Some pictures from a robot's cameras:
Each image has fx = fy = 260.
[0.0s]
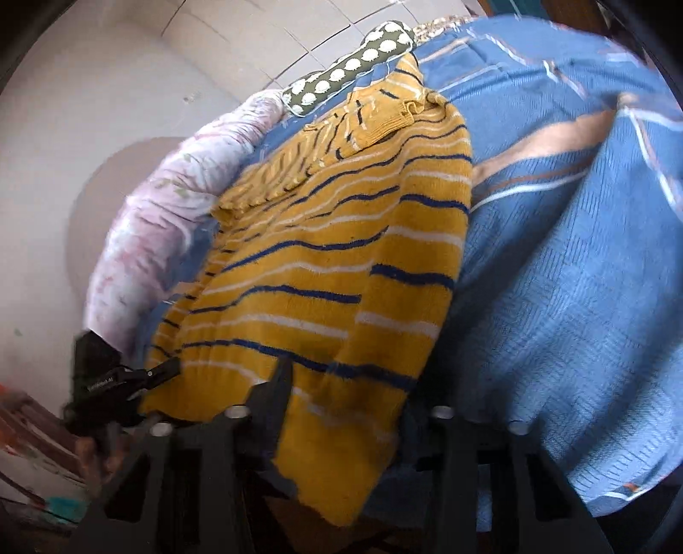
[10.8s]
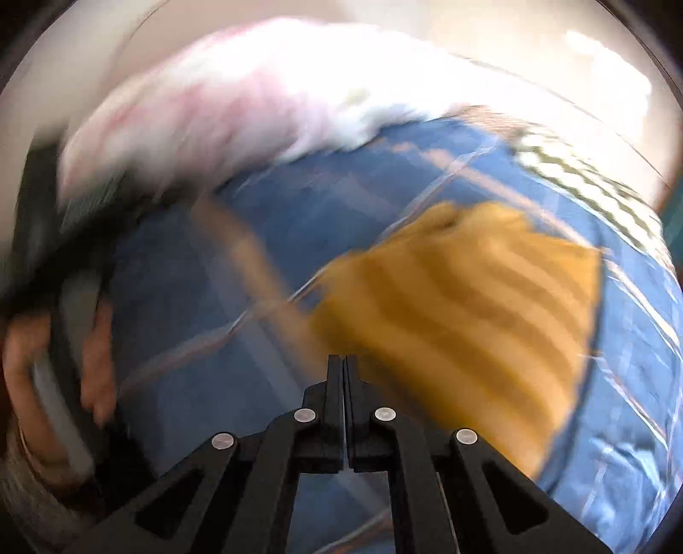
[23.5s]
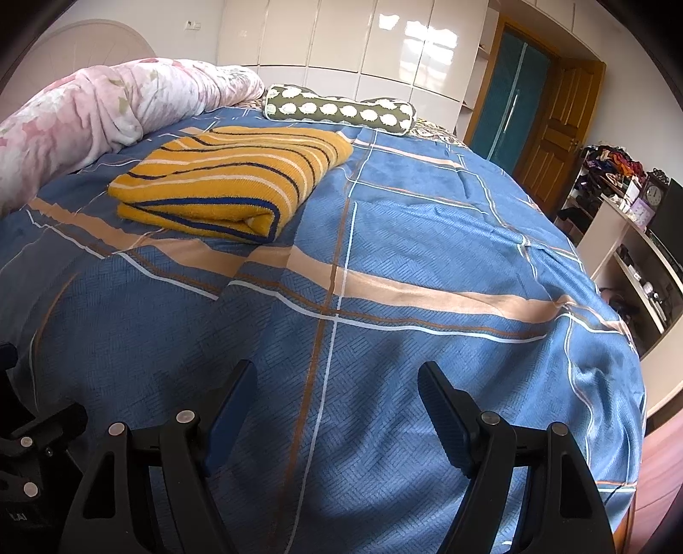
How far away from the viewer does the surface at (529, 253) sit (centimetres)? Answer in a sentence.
Its depth is about 25.7 cm.
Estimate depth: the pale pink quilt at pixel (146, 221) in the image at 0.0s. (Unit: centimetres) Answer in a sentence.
It's about 49.3 cm away.
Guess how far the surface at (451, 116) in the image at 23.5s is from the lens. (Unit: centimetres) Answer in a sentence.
The depth is 167.4 cm.
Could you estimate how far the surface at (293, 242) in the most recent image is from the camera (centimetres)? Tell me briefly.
Roughly 17.7 cm.
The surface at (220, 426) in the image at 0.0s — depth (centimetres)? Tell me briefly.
Estimated at 6.5 cm.
